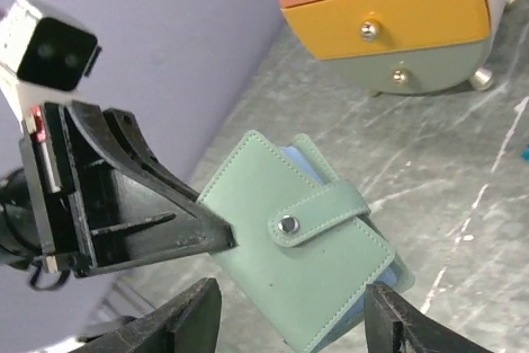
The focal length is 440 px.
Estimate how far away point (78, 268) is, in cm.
24.9
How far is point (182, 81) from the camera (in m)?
0.75
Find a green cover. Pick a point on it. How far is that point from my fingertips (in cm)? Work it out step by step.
Where the fingertips would meet: pixel (299, 285), depth ≈ 14.9 cm
Green cover: pixel (306, 276), depth ≈ 23.1 cm
Forward = object depth − fingertip depth = 23.1 − 14.9 = 8.2 cm
Right of the fingertips ≈ 0.2 cm
Down from the fingertips ≈ 0.5 cm
Straight-line distance = √(forward² + right² + down²) = √(8.2² + 0.2² + 0.5²) = 8.2 cm
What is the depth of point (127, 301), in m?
0.73
